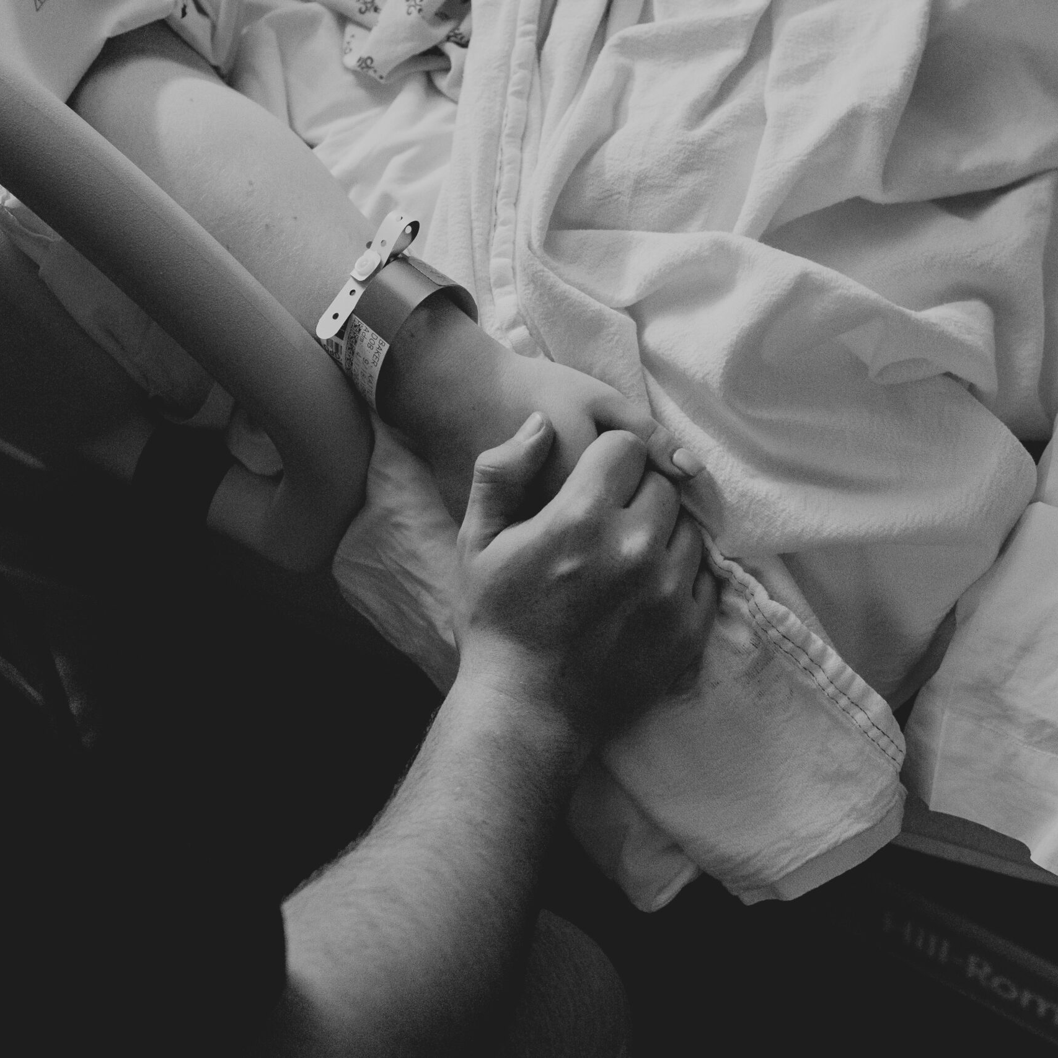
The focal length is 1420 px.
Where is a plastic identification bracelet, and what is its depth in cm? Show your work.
Position in the image: (382, 304)
Edge pixels: (344, 373), (418, 221)
Span in the image = √((418 - 344)² + (373 - 221)²) = 169 px
Physical span ≈ 6.5 cm
Depth = focal length × physical span / span in the image = 1420 × 6.5 / 169 = 54.6 cm
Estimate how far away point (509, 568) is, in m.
0.528
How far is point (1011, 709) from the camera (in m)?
0.521
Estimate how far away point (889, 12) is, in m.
0.542
